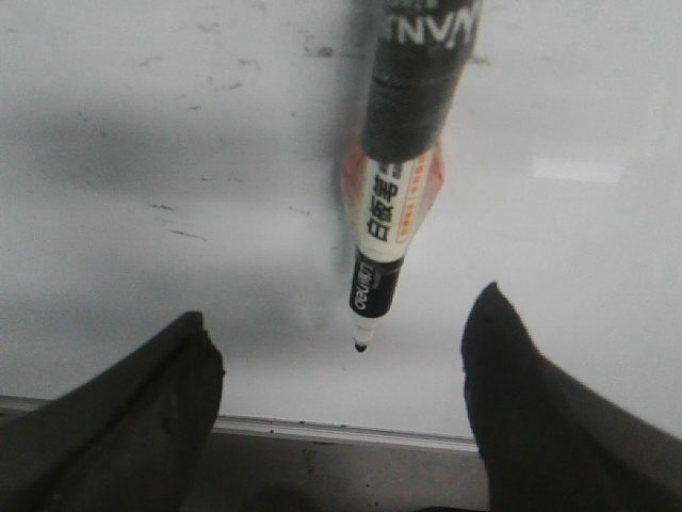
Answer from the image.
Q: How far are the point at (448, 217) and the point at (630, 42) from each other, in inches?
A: Around 2.8 inches, point to point.
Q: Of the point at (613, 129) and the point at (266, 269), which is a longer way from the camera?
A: The point at (266, 269), by depth.
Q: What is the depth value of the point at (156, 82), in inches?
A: 5.8 inches or so.
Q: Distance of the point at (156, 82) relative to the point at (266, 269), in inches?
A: 3.2 inches
